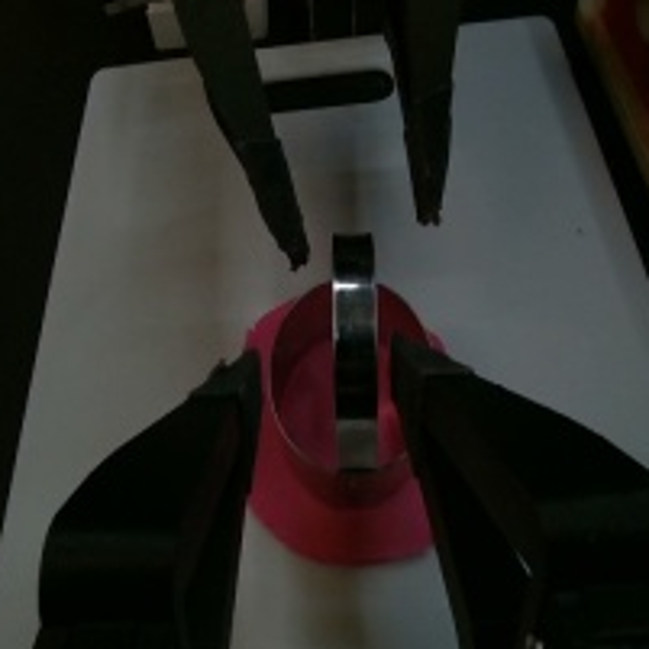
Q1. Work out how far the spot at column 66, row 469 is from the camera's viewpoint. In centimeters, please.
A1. 20.8 centimeters

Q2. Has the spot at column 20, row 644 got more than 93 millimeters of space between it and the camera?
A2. yes

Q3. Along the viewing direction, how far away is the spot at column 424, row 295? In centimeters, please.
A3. 23.4 centimeters

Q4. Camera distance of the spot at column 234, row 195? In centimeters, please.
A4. 26.6 centimeters

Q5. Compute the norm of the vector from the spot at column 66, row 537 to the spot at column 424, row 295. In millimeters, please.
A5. 186 millimeters

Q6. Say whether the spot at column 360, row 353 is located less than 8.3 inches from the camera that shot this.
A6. yes

